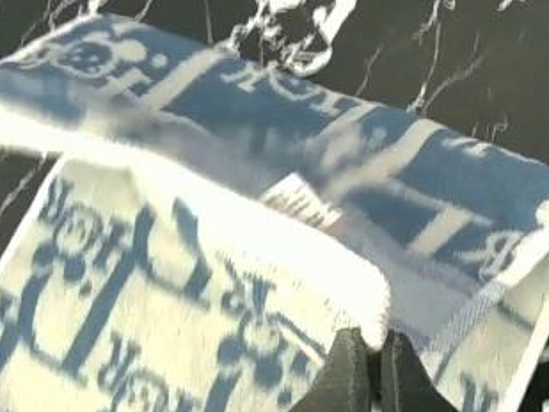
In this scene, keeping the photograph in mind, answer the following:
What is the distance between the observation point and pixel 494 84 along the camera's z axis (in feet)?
0.982

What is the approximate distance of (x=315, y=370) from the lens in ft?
0.947

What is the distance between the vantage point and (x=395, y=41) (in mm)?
325

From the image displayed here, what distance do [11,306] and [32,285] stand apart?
0.048ft

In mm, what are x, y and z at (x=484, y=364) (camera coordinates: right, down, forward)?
(82, 62, 260)

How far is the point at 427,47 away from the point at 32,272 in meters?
0.217

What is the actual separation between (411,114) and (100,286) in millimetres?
165

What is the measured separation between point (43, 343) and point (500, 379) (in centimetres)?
21.2

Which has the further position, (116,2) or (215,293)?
(116,2)

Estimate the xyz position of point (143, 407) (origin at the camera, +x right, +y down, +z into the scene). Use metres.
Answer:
(-0.057, 0.089, 0.312)

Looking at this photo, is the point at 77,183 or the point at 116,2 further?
the point at 116,2

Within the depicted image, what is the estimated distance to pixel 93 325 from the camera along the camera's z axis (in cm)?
33.5

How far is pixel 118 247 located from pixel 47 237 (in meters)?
0.041

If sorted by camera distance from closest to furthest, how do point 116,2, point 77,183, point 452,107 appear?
point 452,107 < point 77,183 < point 116,2

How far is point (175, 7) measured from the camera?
38.0 centimetres

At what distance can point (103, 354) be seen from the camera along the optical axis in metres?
0.328

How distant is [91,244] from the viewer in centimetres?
35.1

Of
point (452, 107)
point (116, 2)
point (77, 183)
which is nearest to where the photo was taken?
point (452, 107)

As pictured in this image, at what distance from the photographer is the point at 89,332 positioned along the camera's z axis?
1.097 ft

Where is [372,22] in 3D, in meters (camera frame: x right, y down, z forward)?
(0.047, -0.087, 0.333)

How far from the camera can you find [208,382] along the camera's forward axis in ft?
1.000

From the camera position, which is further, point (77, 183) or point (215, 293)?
point (77, 183)

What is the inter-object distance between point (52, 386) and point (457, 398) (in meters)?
0.187
